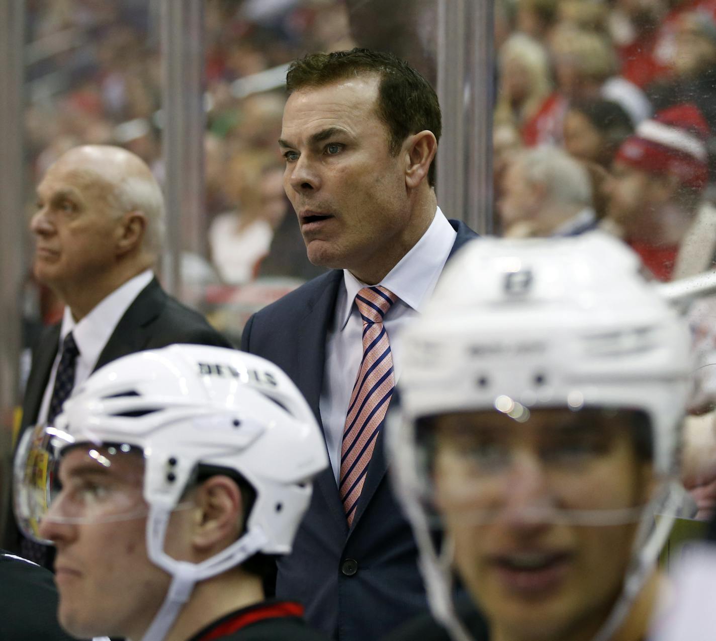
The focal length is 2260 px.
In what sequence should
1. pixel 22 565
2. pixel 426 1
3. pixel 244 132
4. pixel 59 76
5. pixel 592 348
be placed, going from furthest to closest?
pixel 59 76
pixel 244 132
pixel 426 1
pixel 22 565
pixel 592 348

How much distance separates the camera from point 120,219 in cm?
660

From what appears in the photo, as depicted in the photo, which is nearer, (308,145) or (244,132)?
(308,145)

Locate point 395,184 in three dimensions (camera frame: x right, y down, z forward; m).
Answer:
(0.08, -0.30, 4.96)

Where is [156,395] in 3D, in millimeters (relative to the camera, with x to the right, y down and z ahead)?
(-277, 103, 3117)

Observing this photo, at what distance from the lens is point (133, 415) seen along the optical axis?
11.0 feet

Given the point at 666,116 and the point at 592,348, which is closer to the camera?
the point at 592,348

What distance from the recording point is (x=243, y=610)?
2965 millimetres

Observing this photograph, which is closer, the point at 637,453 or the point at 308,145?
the point at 637,453

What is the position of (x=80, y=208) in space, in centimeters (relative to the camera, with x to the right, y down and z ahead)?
(-81, -33, 662)

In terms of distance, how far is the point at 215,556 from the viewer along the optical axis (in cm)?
304

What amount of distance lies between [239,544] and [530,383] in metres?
0.95

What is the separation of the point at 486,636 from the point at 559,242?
44 centimetres

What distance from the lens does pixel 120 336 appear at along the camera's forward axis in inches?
238

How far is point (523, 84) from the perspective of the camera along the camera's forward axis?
7.03 metres

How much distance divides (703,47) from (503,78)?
3.70 ft

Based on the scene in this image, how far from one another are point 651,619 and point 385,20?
5694mm

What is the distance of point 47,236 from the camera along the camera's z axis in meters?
6.59

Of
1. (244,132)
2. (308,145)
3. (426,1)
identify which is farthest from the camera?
(244,132)

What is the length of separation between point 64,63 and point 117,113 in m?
0.78

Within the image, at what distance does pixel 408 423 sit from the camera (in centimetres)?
237

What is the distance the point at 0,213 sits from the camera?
1058cm

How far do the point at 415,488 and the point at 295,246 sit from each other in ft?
20.9
